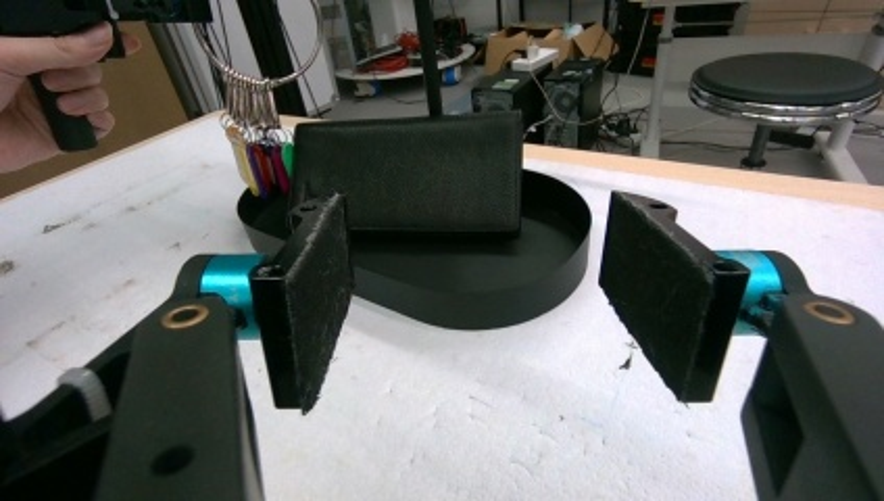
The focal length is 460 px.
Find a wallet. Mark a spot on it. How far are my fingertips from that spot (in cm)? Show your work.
Where the fingertips would meet: at (477, 276), depth ≈ 11.2 cm
Wallet: at (424, 172), depth ≈ 34.1 cm
Ahead = object depth − fingertip depth = 34.1 − 11.2 = 22.9 cm
Right of the fingertips ≈ -2.2 cm
Down from the fingertips ≈ -6.5 cm
Distance = √(ahead² + right² + down²) = √(22.9² + (-2.2)² + (-6.5)²) = 23.9 cm
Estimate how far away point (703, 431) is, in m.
0.202
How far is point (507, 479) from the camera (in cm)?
19.5
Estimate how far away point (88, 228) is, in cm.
44.0
